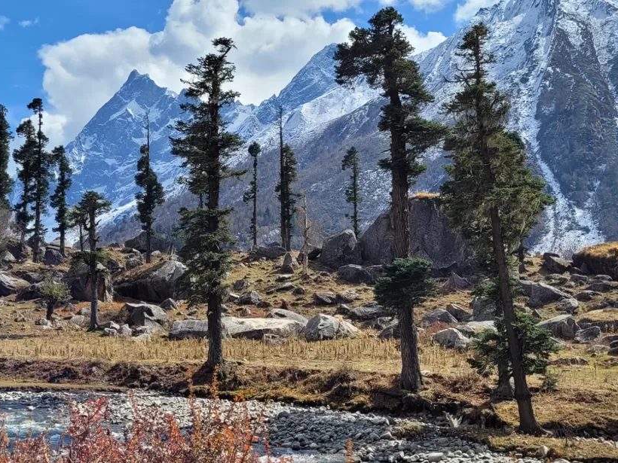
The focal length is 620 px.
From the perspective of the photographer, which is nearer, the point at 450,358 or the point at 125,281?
the point at 450,358

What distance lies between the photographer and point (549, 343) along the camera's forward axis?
1774 cm

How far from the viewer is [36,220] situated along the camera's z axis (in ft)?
229

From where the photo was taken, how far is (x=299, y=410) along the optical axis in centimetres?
2184

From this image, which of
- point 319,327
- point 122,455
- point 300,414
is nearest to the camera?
point 122,455

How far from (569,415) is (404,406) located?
503 cm

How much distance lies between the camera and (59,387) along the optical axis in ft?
80.7

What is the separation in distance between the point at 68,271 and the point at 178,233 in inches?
1418

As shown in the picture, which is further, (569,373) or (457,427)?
(569,373)

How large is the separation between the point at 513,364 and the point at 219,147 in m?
15.4

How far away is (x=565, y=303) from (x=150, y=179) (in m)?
47.6

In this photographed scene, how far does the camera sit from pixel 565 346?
102 ft

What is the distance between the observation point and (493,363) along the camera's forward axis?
1812 cm

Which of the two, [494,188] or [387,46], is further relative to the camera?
[387,46]

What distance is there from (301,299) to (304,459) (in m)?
33.4

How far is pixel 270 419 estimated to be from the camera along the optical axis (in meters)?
20.3

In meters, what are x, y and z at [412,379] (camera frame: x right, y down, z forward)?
(3.53, 5.09, 21.94)

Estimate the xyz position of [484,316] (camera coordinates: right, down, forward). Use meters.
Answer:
(10.13, 4.95, 37.46)

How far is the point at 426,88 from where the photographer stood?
996 inches

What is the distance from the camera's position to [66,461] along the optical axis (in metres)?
5.61

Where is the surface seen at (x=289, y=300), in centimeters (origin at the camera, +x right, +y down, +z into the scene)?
(-157, 549, 4937)

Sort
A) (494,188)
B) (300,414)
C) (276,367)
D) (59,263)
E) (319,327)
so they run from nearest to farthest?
(494,188) < (300,414) < (276,367) < (319,327) < (59,263)

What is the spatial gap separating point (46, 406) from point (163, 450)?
1840 centimetres
